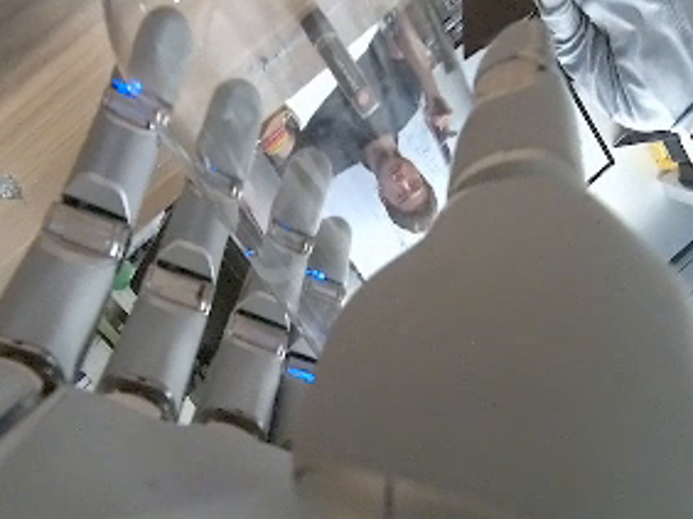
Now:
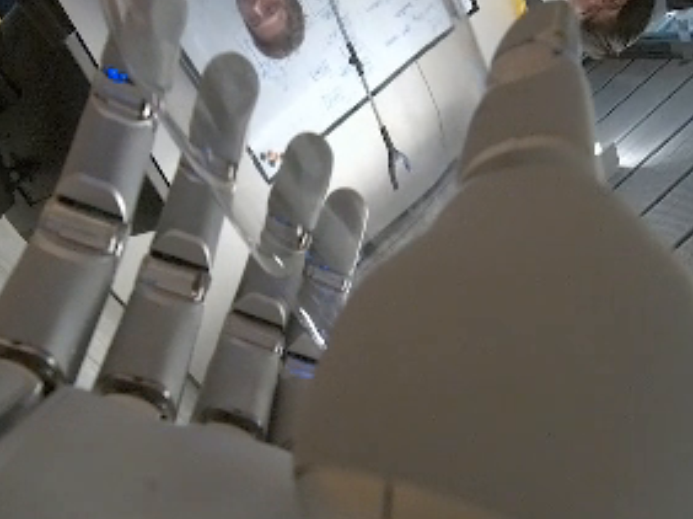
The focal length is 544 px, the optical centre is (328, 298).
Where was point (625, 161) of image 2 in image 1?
out of view
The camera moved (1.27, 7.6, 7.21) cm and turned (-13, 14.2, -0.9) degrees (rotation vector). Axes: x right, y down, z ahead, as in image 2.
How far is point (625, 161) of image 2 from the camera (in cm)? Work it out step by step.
Match in image 1: out of view, so can't triangulate
Depth by eye ~ 220.6 cm
